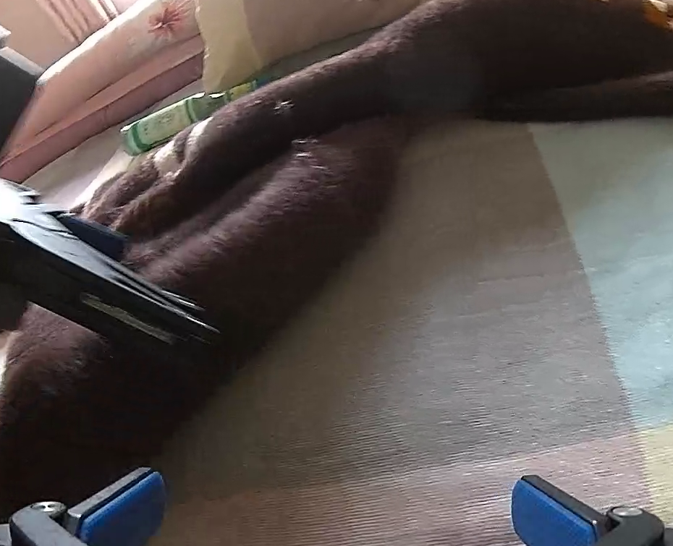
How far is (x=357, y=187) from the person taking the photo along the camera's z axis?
31.4cm

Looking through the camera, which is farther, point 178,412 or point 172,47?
point 172,47

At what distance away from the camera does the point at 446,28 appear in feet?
1.183

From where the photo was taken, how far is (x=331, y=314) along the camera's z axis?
0.301 metres

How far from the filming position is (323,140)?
13.35 inches

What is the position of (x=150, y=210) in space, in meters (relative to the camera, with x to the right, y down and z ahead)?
(-0.128, -0.046, 0.363)

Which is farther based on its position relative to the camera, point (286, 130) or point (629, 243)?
point (286, 130)

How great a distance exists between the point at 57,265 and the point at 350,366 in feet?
0.479

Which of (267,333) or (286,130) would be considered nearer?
(267,333)

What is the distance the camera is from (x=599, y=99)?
34.0 centimetres

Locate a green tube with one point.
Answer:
(185, 118)

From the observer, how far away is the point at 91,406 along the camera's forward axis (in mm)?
243

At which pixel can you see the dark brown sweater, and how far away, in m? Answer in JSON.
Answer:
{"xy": [287, 202], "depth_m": 0.289}

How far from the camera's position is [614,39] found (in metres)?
0.344

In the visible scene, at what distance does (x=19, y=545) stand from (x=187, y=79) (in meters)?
1.012

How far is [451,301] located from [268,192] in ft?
0.386

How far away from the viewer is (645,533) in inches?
2.83

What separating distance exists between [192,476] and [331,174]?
17.8cm

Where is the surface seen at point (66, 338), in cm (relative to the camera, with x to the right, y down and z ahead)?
(-13.7, 3.0, 25.3)
